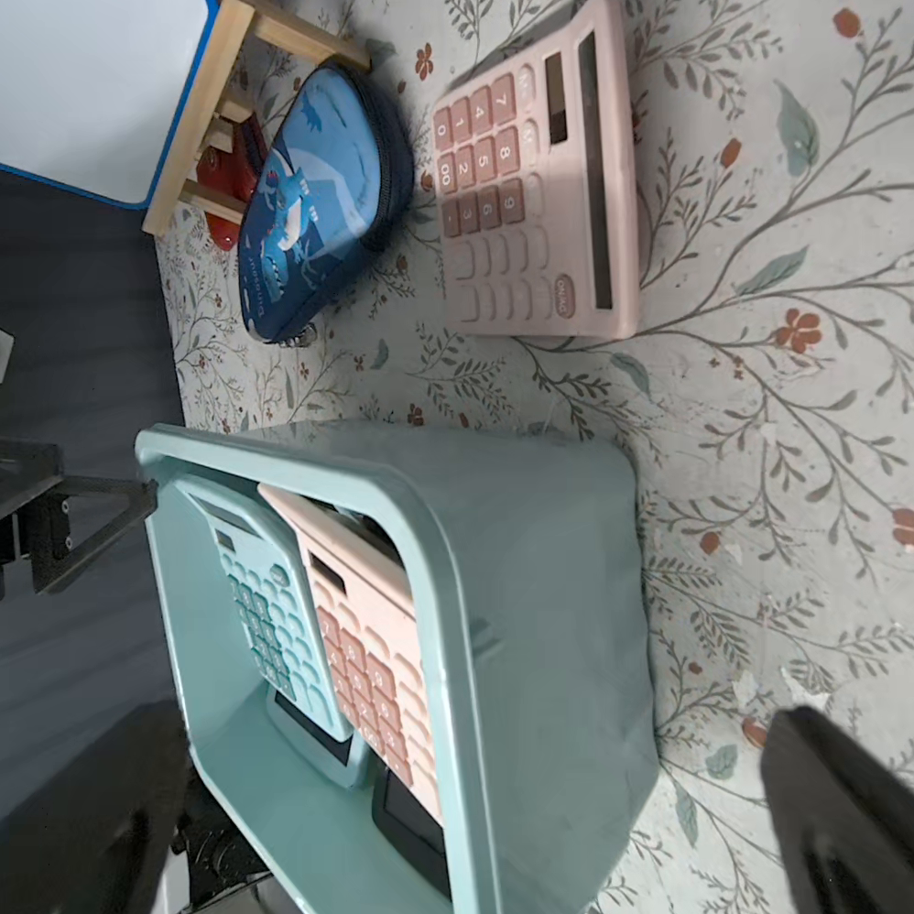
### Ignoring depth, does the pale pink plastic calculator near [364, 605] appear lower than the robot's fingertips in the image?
No.

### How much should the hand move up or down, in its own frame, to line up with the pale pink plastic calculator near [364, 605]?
105 mm down.

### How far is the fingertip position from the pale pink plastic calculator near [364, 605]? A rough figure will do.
Approximately 175 mm.

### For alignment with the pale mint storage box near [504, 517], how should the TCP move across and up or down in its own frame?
7 mm right / 46 mm down.

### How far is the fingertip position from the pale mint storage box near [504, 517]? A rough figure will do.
Approximately 120 mm.

